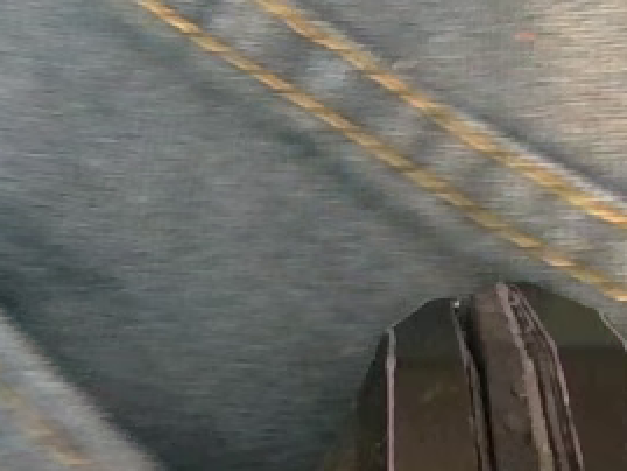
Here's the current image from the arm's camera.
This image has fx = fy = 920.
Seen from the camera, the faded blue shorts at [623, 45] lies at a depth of 9.9 centimeters.
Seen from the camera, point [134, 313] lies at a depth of 10.8 centimeters.
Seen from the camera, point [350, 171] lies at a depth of 10.4 centimeters.
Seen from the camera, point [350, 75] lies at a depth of 10.6 centimeters.
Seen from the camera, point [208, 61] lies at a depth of 11.2 centimeters.
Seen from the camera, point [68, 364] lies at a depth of 11.0 centimeters.
